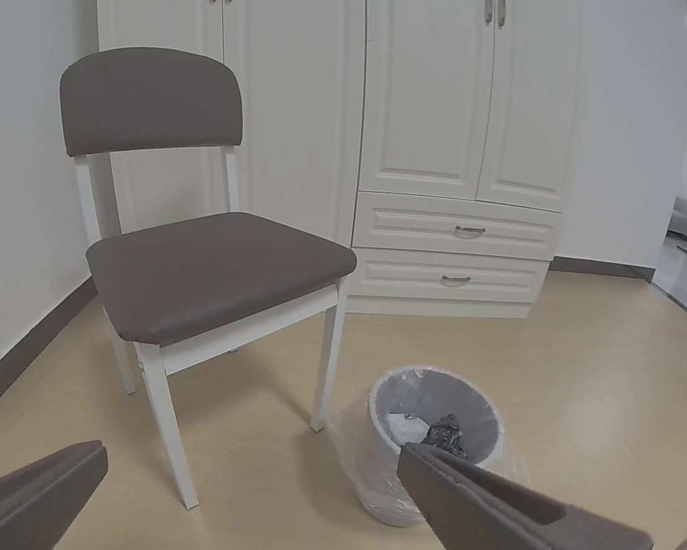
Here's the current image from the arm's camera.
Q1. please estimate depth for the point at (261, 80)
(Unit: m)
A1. Approximately 0.821 m

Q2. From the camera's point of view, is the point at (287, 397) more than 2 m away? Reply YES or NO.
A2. NO

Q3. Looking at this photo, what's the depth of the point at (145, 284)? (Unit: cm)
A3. Approximately 35.7 cm

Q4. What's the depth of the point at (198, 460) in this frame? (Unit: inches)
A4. Approximately 22.4 in

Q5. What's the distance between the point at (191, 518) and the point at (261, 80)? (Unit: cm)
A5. Approximately 107.6 cm

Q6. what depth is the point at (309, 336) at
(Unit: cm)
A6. Approximately 104.8 cm

